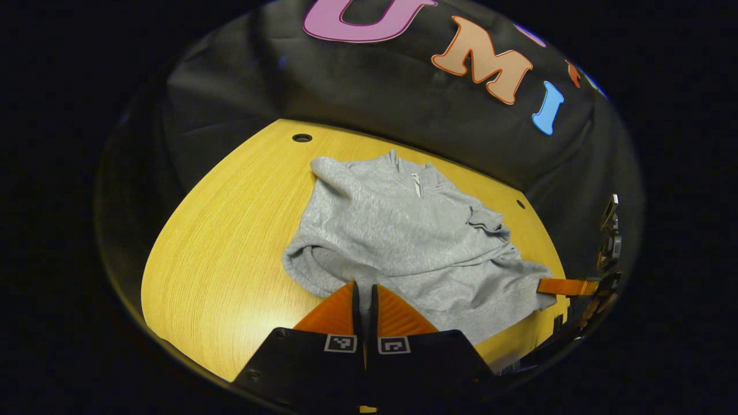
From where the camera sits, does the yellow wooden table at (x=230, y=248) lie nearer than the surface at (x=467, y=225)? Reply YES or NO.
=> YES.
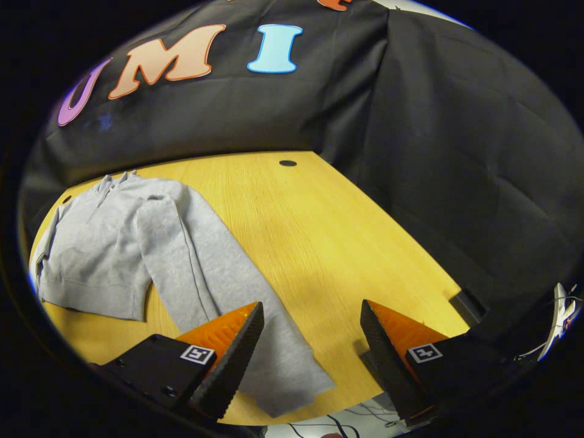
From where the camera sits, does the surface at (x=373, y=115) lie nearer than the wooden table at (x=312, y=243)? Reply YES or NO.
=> NO.
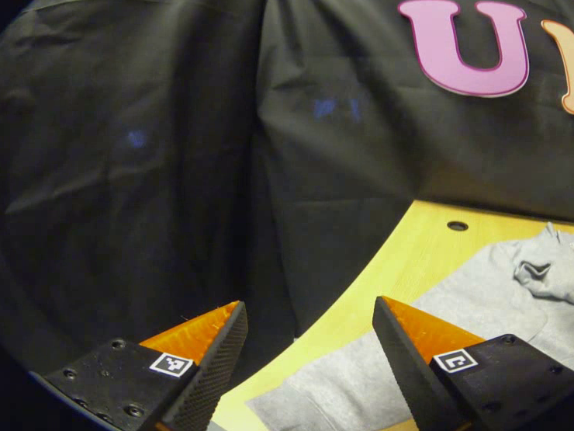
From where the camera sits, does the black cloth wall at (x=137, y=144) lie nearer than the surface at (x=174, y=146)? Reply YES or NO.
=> YES.
